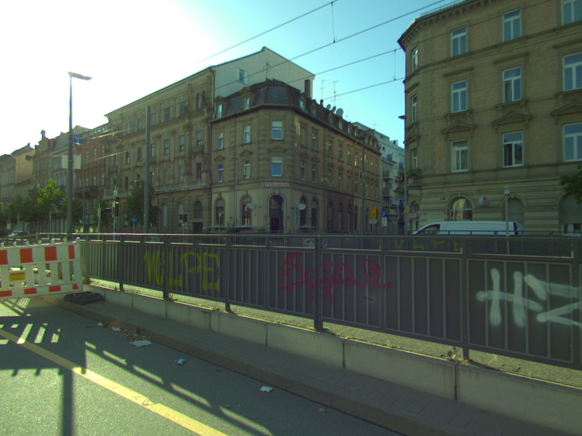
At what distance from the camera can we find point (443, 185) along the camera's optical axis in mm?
27441

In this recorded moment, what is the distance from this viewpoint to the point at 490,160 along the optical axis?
25.8 m

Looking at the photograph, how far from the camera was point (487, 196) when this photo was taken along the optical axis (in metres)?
25.8

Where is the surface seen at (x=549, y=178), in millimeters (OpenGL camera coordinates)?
(14359, 2124, -23694)

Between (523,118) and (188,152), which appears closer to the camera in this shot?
(523,118)

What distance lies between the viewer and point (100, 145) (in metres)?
60.7

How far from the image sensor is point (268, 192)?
37870 mm

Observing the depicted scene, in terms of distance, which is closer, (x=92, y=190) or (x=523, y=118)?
(x=523, y=118)

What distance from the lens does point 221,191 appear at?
4170 centimetres

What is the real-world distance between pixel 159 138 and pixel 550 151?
41.3 m

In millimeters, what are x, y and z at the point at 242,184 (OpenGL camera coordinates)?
(-4880, 3220, -39472)

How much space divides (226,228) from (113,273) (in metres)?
34.0

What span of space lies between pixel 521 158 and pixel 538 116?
212 inches

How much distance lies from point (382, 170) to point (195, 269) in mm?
60099

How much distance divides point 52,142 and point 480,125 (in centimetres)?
7775

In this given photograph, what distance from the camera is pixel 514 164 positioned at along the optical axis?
96.0 ft

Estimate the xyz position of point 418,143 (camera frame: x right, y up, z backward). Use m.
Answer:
(8.84, 5.10, -28.90)

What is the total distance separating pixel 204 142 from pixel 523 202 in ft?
99.9

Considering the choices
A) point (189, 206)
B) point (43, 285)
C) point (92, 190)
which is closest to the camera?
point (43, 285)

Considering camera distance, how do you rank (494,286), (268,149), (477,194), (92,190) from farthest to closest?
(92,190) → (268,149) → (477,194) → (494,286)

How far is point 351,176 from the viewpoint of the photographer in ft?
171

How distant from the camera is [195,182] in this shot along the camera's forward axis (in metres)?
43.6

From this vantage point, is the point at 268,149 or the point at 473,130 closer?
the point at 473,130
